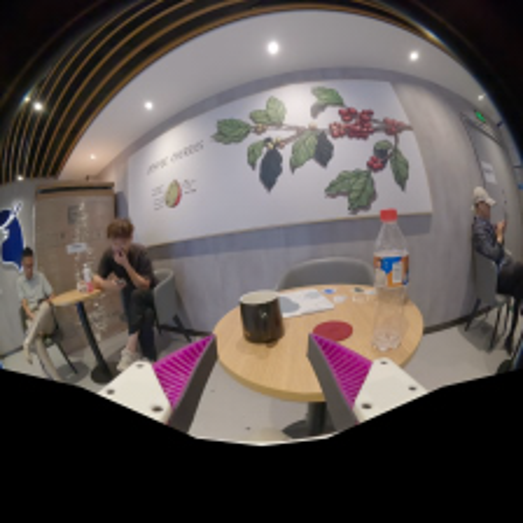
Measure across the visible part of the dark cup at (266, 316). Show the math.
True span ≈ 8.6 cm
Edges: (241, 316), (281, 316)
Span in pixels = 281 − 241 = 40 px
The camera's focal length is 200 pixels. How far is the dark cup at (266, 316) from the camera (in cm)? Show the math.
Distance = focal length × true span / span in pixels = 200 × 8.6 / 40 = 43.0 cm
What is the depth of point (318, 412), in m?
0.554
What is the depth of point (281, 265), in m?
1.637
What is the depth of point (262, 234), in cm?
162.4
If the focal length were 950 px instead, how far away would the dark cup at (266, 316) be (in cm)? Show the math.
Distance = focal length × true span / span in pixels = 950 × 8.6 / 40 = 204.2 cm
